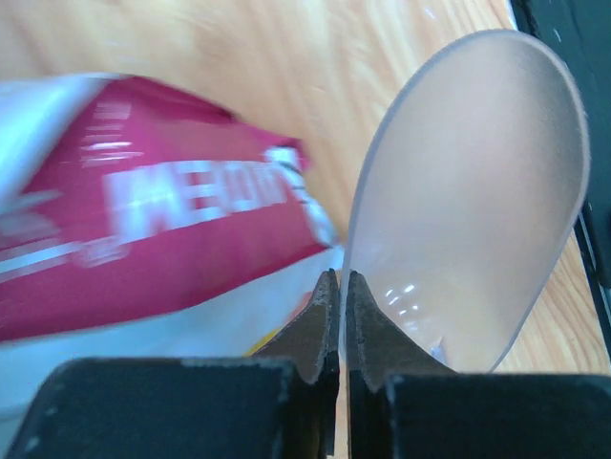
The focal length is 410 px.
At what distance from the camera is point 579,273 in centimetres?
23.5

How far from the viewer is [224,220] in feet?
0.509

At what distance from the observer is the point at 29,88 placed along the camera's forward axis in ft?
0.392

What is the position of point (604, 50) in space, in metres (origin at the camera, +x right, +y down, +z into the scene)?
(0.153, -0.092, 0.195)

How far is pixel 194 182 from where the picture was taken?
149 mm

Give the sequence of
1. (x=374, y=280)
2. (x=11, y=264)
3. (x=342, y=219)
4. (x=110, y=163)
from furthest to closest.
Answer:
(x=342, y=219)
(x=374, y=280)
(x=110, y=163)
(x=11, y=264)

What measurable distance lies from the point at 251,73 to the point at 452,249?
163 mm

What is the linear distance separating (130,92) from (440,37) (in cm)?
16.1

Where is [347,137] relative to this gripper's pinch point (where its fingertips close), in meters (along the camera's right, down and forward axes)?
(0.011, -0.074, 0.096)

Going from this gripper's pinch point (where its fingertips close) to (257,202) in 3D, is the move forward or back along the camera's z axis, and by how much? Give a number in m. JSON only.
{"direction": "forward", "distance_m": 0.029}

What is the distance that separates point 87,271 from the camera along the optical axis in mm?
117

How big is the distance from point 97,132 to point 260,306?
0.083 meters

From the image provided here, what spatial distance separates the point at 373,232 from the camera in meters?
0.143

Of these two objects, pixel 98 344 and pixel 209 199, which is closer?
pixel 98 344

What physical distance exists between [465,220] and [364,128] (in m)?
0.111

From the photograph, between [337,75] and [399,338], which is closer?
[399,338]

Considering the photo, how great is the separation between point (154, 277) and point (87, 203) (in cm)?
2.7

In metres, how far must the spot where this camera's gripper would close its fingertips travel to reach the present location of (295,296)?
0.050

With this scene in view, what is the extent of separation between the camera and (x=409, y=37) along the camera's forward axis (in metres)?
0.218

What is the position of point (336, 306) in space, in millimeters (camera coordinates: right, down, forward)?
(9, 21, 110)

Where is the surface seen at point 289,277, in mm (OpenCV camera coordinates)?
(-6, 21, 185)

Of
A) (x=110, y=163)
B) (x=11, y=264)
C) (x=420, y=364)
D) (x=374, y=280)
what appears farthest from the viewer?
(x=374, y=280)

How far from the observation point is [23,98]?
0.116 metres

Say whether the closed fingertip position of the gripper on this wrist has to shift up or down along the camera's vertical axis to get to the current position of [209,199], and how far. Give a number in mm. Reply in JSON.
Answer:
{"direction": "up", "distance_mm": 30}

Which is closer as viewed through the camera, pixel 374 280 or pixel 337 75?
pixel 374 280

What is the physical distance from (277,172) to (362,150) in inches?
2.40

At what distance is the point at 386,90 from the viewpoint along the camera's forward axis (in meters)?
0.230
